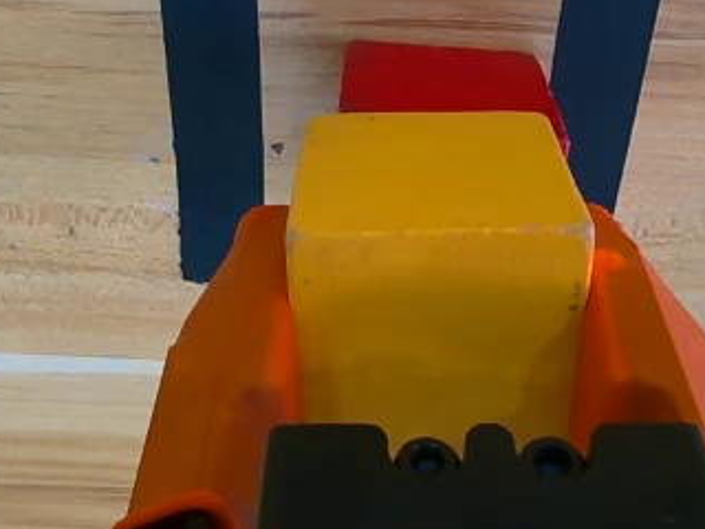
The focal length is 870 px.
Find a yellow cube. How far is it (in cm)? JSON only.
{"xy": [439, 245], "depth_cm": 11.5}
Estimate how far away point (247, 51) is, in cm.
18.2
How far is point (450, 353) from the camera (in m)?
0.123
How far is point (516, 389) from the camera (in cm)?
12.6
